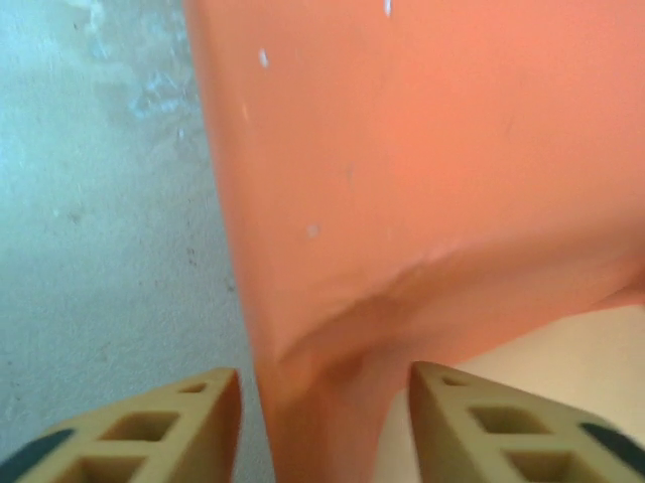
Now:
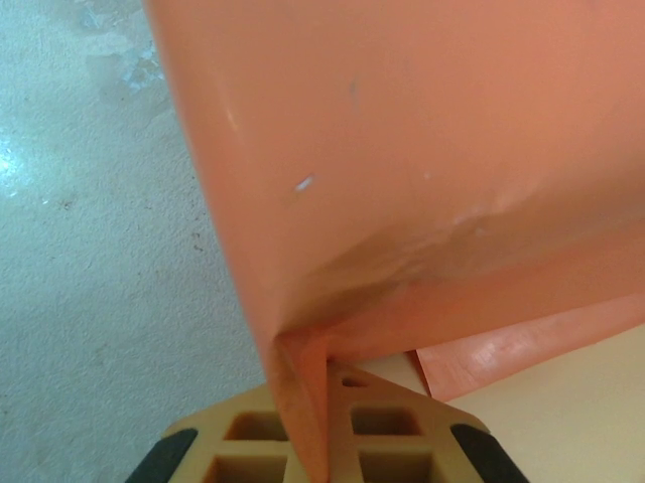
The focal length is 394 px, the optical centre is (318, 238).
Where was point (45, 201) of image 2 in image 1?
[56, 214]
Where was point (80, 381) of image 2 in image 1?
[85, 374]
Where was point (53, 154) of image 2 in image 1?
[63, 171]
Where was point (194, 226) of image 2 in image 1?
[189, 243]
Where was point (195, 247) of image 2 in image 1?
[189, 261]
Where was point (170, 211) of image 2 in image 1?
[169, 229]
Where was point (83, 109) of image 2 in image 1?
[91, 132]
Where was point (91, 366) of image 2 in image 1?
[95, 361]
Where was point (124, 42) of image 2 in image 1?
[130, 73]
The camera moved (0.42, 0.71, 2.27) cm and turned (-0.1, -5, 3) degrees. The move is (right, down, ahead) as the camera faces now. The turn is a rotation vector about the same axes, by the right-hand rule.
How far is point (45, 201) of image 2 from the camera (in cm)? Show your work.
Match in image 1: (56, 214)
Lens distortion: small
Corrected for the turn = (56, 214) rotated by (0.1, 5, -3) degrees = (102, 227)
Shift in x = 102 - 45 = 57 px
Pixels from centre = 102 - 318 = -216 px
Depth = (focal length × move right - pixels from centre × move ahead) / shift = (394 × 0.42 - (-216) × 2.27) / 57 = (165.48 - (-490.32)) / 57 = 655.8 / 57 = 11.5 cm
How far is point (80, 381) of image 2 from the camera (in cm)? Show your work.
Match in image 1: (85, 374)
Lens distortion: small
Corrected for the turn = (85, 374) rotated by (0.1, 5, -3) degrees = (136, 378)
Shift in x = 136 - 80 = 56 px
Pixels from centre = 136 - 318 = -182 px
Depth = (focal length × move right - pixels from centre × move ahead) / shift = (394 × 0.42 - (-182) × 2.27) / 56 = (165.48 - (-413.14)) / 56 = 578.62 / 56 = 10.3 cm
